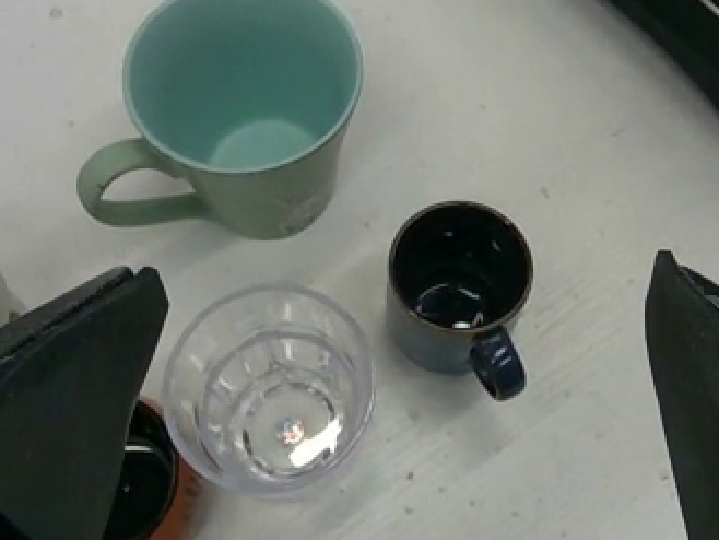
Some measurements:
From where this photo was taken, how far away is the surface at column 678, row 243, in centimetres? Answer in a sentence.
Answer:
The estimated depth of the surface at column 678, row 243 from the camera is 45.6 centimetres.
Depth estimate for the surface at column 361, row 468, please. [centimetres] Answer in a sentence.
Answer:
The camera sees the surface at column 361, row 468 at a depth of 41.7 centimetres.
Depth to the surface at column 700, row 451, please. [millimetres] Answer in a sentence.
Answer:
Looking through the camera, the surface at column 700, row 451 is about 118 millimetres away.
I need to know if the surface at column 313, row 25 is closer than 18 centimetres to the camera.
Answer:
no
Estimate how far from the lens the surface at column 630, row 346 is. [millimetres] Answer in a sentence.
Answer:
The surface at column 630, row 346 sits 435 millimetres from the camera.
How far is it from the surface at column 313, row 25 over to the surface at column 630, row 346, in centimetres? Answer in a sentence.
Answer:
As the crow flies, the surface at column 313, row 25 to the surface at column 630, row 346 is 22.8 centimetres.
